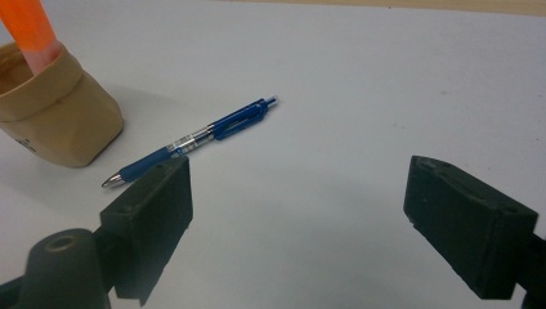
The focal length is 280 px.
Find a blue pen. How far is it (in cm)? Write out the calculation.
Position in the image: (195, 140)
Edges: (104, 187), (277, 101)
Size in the image = √((277 - 104)² + (187 - 101)²) = 193 px
Physical size ≈ 14.7 cm
Distance = focal length · physical size / size in the image = 280 · 14.7 / 193 = 21.3 cm
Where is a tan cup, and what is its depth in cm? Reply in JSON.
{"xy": [61, 116], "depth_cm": 19.4}
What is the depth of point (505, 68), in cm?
21.9
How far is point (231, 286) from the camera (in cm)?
15.5
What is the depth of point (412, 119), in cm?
20.4
